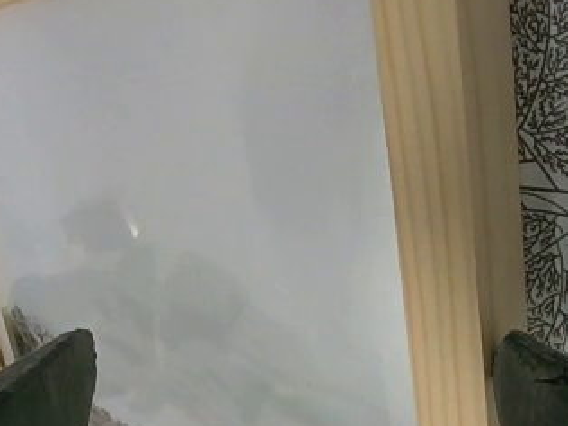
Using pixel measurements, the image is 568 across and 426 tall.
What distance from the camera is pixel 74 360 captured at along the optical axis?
0.449ft

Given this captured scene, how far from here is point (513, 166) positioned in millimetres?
149

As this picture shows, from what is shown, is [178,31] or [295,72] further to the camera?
[178,31]

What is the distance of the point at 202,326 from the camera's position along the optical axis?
0.248m

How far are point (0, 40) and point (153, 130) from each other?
10.6 centimetres

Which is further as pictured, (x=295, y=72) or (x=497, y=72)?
(x=295, y=72)

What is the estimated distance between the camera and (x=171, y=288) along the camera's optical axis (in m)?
0.255

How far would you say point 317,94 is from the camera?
0.178 m

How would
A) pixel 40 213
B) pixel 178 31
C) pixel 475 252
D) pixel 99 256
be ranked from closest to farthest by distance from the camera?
pixel 475 252 < pixel 178 31 < pixel 99 256 < pixel 40 213

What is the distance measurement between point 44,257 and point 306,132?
0.641 feet

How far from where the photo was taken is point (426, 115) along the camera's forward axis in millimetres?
143

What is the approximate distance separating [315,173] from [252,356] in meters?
0.075

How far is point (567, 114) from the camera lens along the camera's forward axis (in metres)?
0.141

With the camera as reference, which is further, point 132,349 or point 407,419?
point 132,349

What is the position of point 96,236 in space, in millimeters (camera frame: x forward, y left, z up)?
(289, 76, -10)

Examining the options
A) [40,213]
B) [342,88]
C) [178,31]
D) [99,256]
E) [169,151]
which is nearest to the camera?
[342,88]

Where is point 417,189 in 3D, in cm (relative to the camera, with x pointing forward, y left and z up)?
(14.8, -2.8, 0.5)

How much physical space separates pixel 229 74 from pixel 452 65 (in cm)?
8.0

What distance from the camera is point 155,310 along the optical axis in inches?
10.58

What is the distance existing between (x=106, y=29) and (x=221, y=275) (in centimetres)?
9.0

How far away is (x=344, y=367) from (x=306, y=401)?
2.5 cm

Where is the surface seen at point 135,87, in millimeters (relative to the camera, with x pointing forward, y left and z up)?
(236, 49, 41)

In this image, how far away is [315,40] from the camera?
173 millimetres
